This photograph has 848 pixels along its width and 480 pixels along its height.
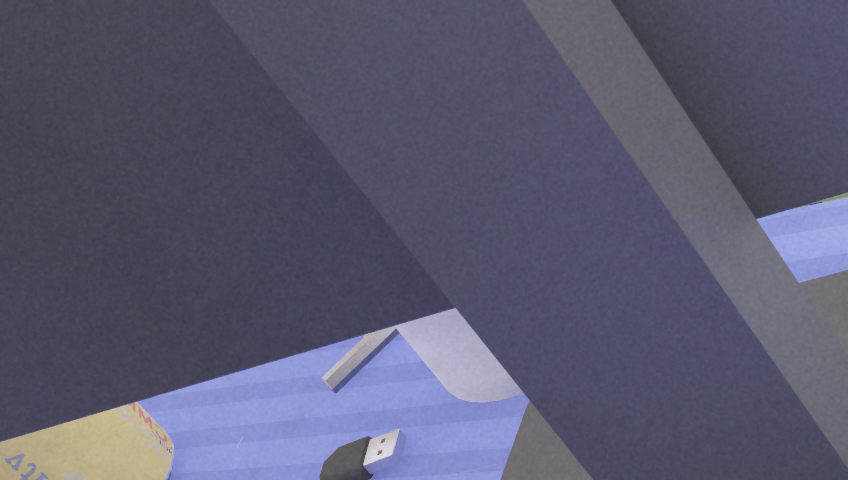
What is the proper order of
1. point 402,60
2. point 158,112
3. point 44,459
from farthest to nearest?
point 44,459
point 158,112
point 402,60

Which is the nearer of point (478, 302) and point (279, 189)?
point (478, 302)

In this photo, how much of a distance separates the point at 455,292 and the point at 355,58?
0.058m

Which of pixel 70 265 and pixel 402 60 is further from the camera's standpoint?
pixel 70 265

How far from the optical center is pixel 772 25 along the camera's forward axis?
301 mm

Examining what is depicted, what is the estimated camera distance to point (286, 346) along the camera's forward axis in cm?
40.6

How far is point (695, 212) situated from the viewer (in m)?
0.311

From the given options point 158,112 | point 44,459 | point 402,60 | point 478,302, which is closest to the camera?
point 402,60

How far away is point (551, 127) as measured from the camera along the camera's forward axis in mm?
298

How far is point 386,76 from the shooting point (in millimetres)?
302

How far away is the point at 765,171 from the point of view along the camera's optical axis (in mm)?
324

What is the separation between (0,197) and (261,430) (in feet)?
0.713

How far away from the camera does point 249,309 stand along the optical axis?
40.1 cm

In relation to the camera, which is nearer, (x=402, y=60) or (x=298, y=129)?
(x=402, y=60)

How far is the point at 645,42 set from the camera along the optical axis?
312 millimetres

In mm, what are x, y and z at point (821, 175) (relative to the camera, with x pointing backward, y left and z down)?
(-320, -77, -12)

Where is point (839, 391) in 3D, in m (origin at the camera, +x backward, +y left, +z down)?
(-0.340, -0.085, 0.031)

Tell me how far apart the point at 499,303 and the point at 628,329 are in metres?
0.026

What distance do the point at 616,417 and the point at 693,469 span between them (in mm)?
20

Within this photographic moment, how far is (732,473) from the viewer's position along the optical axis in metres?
0.346

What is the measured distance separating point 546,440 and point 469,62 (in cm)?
20.2

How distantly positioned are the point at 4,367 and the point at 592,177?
0.211 meters

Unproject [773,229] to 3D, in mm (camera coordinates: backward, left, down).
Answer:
(-503, -106, -3)
